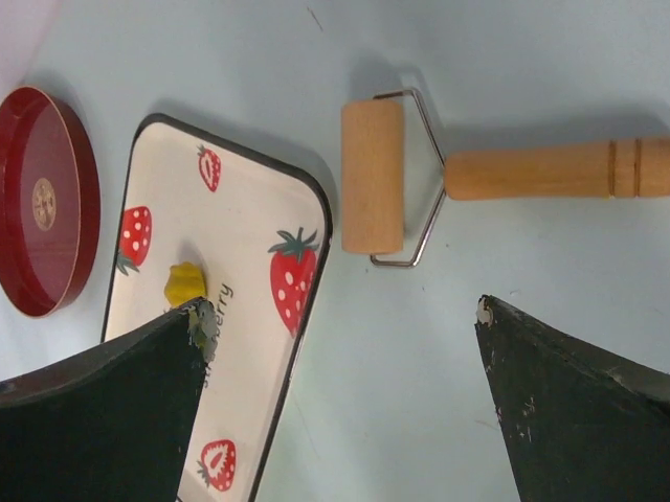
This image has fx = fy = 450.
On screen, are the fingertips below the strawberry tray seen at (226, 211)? yes
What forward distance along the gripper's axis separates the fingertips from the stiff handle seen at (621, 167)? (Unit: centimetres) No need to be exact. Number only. 8
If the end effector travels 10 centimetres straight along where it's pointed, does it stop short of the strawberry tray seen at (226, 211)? yes
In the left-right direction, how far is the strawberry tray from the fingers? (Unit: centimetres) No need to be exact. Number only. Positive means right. -10
